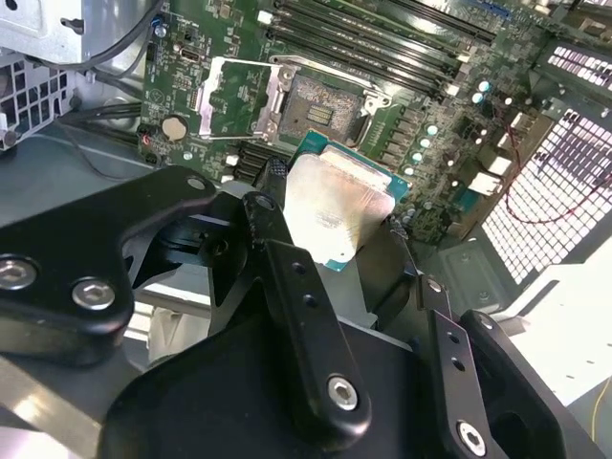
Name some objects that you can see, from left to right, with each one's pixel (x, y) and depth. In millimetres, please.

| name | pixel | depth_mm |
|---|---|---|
| black cable | [124, 87] | 319 |
| black cable | [133, 34] | 245 |
| metal CPU socket | [311, 104] | 308 |
| black RAM slot | [319, 30] | 276 |
| green motherboard | [423, 91] | 300 |
| black RAM slot | [425, 54] | 284 |
| black RAM slot | [430, 14] | 268 |

